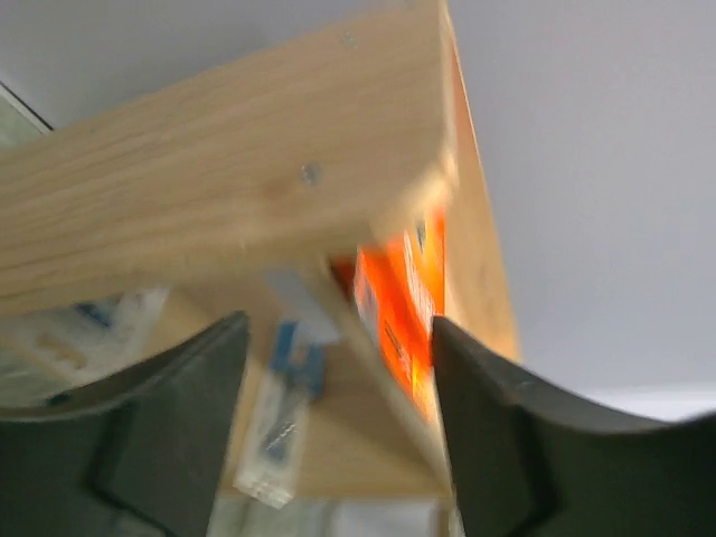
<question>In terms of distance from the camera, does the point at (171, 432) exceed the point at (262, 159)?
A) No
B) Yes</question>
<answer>A</answer>
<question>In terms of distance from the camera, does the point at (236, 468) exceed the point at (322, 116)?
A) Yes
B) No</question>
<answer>A</answer>
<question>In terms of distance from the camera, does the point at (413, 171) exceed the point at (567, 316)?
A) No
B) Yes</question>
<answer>A</answer>
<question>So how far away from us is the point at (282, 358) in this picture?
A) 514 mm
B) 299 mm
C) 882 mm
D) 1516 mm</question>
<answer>A</answer>
